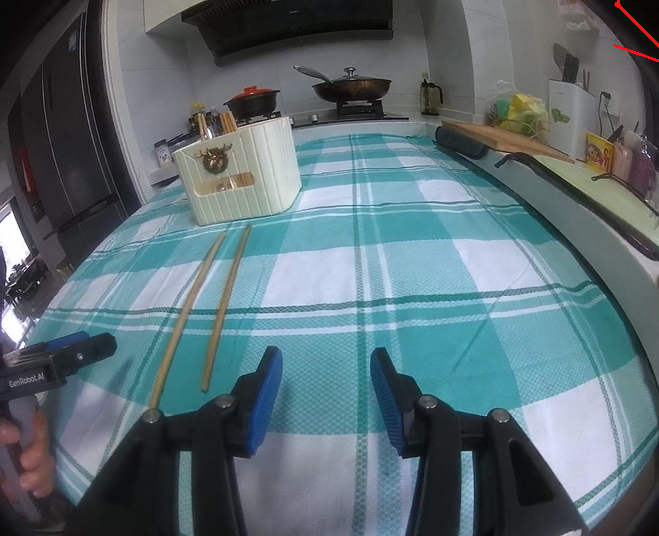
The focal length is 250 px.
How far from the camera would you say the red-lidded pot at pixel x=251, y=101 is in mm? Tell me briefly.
Roughly 789 millimetres.
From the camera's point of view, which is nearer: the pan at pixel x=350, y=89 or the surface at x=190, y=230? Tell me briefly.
Looks like the surface at x=190, y=230.
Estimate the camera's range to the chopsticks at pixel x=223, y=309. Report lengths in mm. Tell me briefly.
Around 200 millimetres.
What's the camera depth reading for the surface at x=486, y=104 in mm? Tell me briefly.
Around 591 millimetres.
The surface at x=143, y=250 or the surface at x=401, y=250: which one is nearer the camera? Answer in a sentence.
The surface at x=401, y=250 is closer to the camera.
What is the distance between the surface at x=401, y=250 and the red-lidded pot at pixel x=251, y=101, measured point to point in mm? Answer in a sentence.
I'd say 968 millimetres.
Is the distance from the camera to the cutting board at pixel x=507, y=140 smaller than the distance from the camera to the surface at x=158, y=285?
No.
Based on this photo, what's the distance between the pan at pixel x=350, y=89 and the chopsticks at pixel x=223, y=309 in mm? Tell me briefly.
About 911 millimetres apart.
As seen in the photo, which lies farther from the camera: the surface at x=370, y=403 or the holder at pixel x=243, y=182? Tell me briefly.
The holder at pixel x=243, y=182, by depth.
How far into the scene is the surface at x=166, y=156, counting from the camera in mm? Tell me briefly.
769 millimetres or so.
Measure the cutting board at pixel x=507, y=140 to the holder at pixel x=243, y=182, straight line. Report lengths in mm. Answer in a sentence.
I'd say 452 millimetres.
